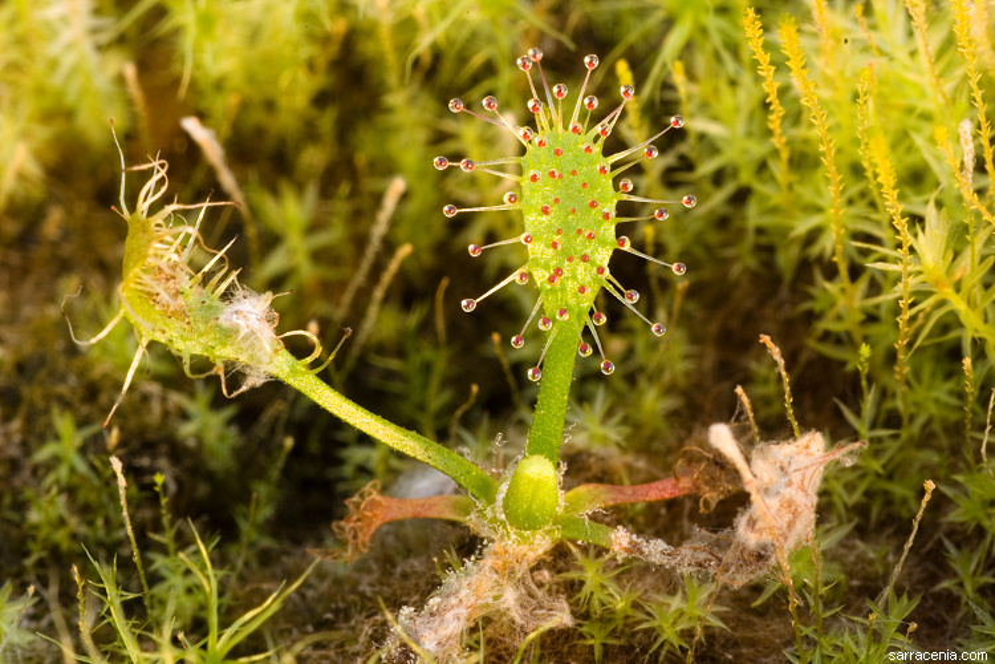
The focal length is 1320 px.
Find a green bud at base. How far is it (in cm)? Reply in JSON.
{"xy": [532, 494], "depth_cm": 6.4}
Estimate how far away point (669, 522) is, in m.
0.074
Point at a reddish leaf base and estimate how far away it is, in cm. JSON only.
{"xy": [392, 510], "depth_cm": 6.8}
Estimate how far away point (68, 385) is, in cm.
8.3
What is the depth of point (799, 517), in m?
0.062
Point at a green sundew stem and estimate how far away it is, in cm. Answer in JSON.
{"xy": [384, 429], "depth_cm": 6.6}
